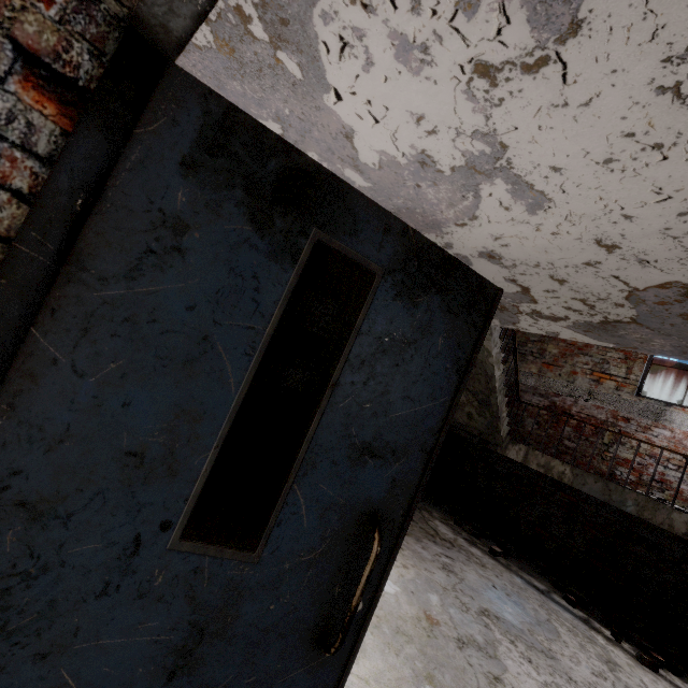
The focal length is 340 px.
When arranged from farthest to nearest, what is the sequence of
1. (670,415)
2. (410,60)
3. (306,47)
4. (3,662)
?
(670,415) > (306,47) > (410,60) > (3,662)

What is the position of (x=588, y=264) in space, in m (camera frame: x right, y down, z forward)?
(1.90, -0.62, 2.68)

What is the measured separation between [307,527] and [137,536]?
0.45 m

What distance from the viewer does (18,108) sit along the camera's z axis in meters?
0.71

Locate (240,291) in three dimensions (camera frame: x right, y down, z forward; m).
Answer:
(-0.27, -0.14, 0.90)

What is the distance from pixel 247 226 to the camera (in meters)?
0.90

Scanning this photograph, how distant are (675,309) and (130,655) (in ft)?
12.7

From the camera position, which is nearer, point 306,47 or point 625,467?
point 306,47

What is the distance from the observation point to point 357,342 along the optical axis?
104 cm

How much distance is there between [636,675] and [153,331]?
18.8 feet

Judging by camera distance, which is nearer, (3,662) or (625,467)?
(3,662)

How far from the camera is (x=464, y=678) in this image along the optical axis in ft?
8.19

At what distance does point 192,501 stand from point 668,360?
91.7m

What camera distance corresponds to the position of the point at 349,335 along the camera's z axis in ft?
3.39

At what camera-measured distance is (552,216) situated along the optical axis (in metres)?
2.33

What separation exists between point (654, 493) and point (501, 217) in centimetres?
678

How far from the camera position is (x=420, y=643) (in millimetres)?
2666

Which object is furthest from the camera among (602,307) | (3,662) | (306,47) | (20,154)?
(602,307)

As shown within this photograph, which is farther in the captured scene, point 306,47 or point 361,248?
point 306,47

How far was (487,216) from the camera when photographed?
2.63 meters

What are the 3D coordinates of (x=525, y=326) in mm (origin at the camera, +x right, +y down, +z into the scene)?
(2394, -234, 4547)

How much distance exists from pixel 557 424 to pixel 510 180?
7.08 metres

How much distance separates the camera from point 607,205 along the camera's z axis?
204 centimetres
